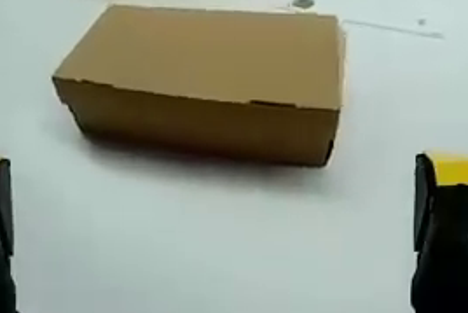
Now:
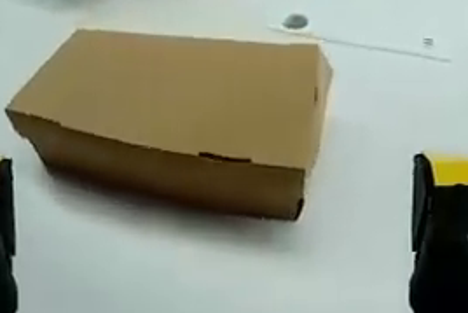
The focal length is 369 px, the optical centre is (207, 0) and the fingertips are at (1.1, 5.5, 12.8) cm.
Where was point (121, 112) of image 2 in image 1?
[170, 73]
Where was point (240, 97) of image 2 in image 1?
[275, 57]
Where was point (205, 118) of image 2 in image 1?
[247, 74]
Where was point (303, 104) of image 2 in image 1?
[330, 61]
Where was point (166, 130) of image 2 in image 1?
[212, 86]
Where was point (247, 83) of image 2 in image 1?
[279, 46]
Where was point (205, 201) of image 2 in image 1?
[241, 153]
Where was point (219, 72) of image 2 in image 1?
[252, 38]
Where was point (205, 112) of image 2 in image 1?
[246, 70]
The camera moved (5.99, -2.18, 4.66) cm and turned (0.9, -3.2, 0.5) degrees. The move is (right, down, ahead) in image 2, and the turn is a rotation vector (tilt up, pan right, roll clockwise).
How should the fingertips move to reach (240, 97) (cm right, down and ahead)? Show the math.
Same point in image 1: (275, 57)
Lens distortion: small
Without the rotation = (275, 57) rotated by (-0.9, 3.2, -0.5) degrees = (297, 63)
Disparity in x = 297 - 240 = 57 px
Pixels from centre = 297 - 207 = 90 px
Depth = (focal length · move right - pixels from centre · move ahead) / disparity = (369 · 5.99 - 90 · 4.66) / 57 = (2210.31 - 419.4) / 57 = 1790.91 / 57 = 31.4 cm
Right of the camera ≈ 2.9 cm
Down from the camera ≈ 8.4 cm
Offset = (right, down, depth) - fingertips = (2.9, 8.4, 31.4) - (1.1, 5.5, 12.8) = (1.8, 2.9, 18.6) cm
Between the fingers? no
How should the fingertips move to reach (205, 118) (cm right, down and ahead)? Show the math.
Same point in image 1: (247, 74)
Lens distortion: small
Without the rotation = (247, 74) rotated by (-0.9, 3.2, -0.5) degrees = (269, 80)
Disparity in x = 269 - 205 = 64 px
Pixels from centre = 269 - 207 = 62 px
Depth = (focal length · move right - pixels from centre · move ahead) / disparity = (369 · 5.99 - 62 · 4.66) / 64 = (2210.31 - 288.92) / 64 = 1921.39 / 64 = 30.0 cm
Right of the camera ≈ -0.2 cm
Down from the camera ≈ 9.9 cm
Offset = (right, down, depth) - fingertips = (-0.2, 9.9, 30.0) - (1.1, 5.5, 12.8) = (-1.3, 4.4, 17.2) cm
Between the fingers? no
